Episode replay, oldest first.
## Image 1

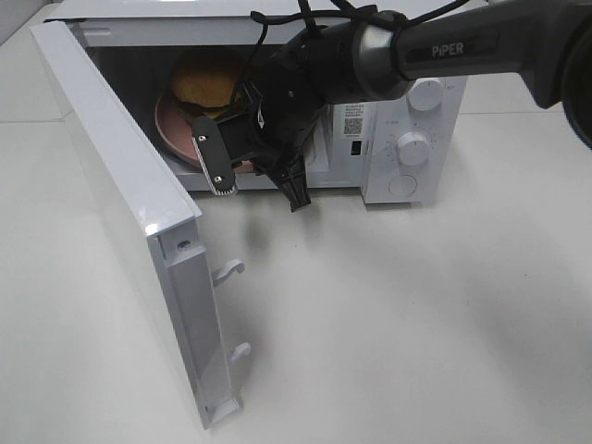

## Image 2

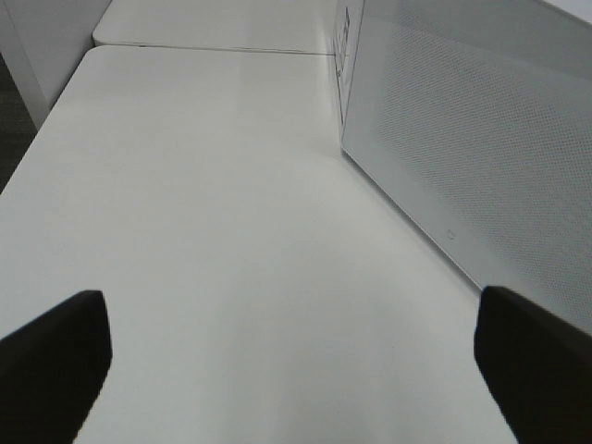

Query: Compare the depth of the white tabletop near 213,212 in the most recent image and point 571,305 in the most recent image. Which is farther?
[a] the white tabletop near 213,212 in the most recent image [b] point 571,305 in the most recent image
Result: [a] the white tabletop near 213,212 in the most recent image
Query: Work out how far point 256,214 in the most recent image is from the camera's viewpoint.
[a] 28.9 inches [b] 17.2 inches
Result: [b] 17.2 inches
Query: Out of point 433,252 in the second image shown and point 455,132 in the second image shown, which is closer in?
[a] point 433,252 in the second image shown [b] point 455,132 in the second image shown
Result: [b] point 455,132 in the second image shown
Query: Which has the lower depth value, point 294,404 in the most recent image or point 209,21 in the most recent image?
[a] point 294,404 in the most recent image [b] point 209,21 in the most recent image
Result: [a] point 294,404 in the most recent image
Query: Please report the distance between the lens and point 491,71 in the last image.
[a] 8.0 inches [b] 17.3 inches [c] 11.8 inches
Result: [c] 11.8 inches
